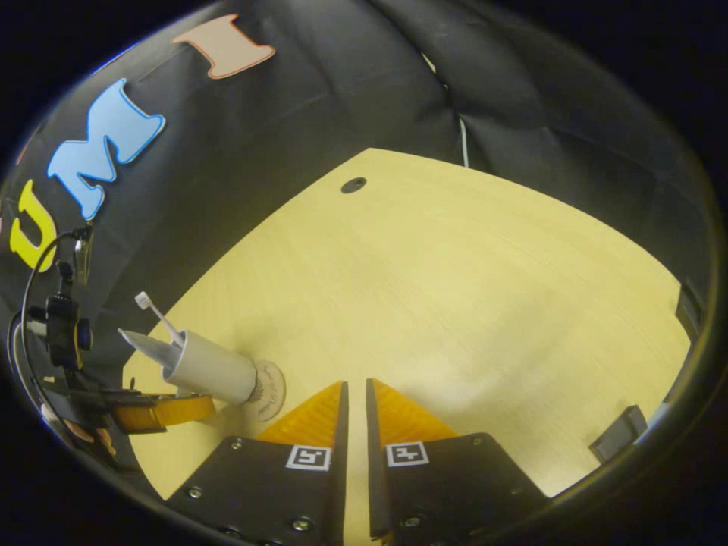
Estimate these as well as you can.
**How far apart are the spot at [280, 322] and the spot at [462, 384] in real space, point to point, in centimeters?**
about 23.7 cm

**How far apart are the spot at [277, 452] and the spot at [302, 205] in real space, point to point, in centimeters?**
about 52.3 cm

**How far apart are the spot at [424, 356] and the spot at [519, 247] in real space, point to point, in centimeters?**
about 17.1 cm

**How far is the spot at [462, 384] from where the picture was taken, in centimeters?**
about 18.3 cm

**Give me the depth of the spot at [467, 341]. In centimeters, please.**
about 20.7 cm

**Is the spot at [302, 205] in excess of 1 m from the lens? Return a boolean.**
false

